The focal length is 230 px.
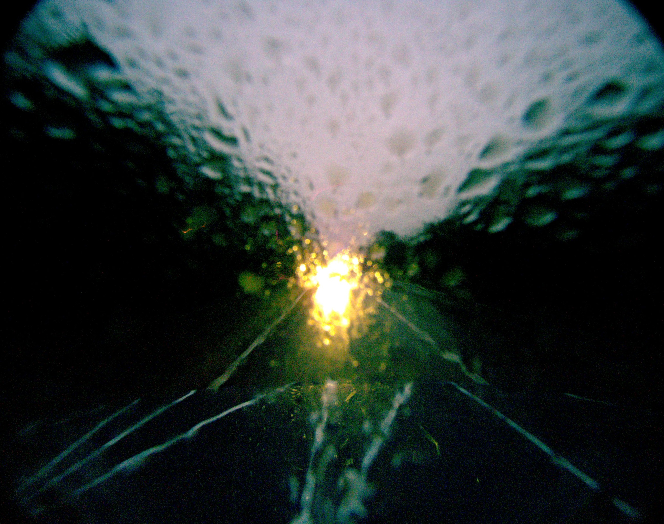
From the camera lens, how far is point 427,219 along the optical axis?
41.9 metres

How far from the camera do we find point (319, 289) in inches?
562

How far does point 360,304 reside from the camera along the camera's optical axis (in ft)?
30.0

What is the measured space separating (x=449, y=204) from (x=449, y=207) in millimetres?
682

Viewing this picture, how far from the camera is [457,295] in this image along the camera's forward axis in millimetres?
11110

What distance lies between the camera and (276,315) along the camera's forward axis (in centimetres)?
786

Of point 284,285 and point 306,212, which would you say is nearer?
point 284,285

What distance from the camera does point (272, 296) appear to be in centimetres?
1318

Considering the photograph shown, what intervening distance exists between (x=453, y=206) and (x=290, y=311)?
33890 mm

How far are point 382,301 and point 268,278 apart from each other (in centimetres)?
2610

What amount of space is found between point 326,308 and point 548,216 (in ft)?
40.9

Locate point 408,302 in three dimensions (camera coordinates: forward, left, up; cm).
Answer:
(955, -307, -153)

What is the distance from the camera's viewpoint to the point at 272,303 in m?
10.6

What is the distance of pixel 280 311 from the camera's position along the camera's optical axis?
834 cm

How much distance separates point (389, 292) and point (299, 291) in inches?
210

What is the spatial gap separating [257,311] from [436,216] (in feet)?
134

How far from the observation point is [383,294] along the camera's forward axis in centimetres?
1170

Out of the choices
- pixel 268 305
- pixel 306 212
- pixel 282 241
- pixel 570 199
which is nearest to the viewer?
pixel 268 305

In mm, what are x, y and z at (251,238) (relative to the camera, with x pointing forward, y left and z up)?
(32166, 11232, 3544)

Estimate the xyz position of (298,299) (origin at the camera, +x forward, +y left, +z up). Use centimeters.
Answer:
(1067, 162, -159)

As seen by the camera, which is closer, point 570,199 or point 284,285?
point 570,199

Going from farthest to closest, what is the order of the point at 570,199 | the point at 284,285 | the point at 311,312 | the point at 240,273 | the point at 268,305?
the point at 240,273 > the point at 284,285 > the point at 570,199 > the point at 268,305 > the point at 311,312
